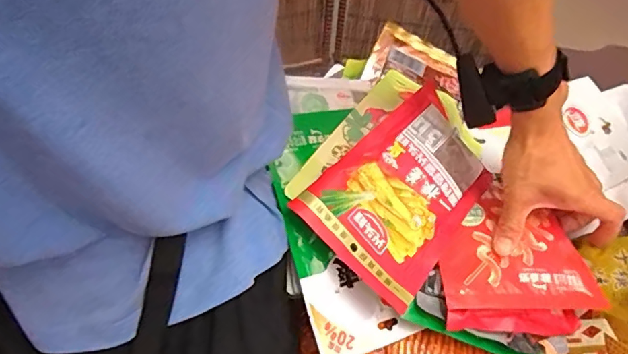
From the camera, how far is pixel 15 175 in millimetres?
286

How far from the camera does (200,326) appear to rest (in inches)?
16.68

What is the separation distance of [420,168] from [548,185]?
12.1 centimetres

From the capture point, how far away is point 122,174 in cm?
31.0

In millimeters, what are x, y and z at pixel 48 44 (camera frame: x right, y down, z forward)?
(-121, -60, 231)

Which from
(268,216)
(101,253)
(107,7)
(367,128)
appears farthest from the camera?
(367,128)

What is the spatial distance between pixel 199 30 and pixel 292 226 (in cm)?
25.3

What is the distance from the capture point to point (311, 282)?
18.49 inches

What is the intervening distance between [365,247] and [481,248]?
125mm

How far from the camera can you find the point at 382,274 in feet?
1.515

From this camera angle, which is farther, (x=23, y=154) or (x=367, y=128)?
(x=367, y=128)

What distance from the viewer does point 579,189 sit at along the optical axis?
0.470 metres

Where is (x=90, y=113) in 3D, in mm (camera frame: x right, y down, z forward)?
(-118, -34, 268)

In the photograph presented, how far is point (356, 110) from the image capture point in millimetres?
556

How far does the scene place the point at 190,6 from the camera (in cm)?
24.7

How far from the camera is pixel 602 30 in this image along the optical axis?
0.968 m

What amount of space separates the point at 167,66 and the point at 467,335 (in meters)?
0.380

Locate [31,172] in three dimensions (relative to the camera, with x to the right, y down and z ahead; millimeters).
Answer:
(-162, -2, 290)

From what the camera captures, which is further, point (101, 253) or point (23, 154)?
point (101, 253)

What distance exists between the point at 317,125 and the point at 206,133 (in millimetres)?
207

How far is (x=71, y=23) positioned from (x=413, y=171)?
35.6 centimetres

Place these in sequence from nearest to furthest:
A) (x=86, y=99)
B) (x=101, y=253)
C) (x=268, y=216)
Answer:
(x=86, y=99)
(x=101, y=253)
(x=268, y=216)

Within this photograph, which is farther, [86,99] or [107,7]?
[86,99]
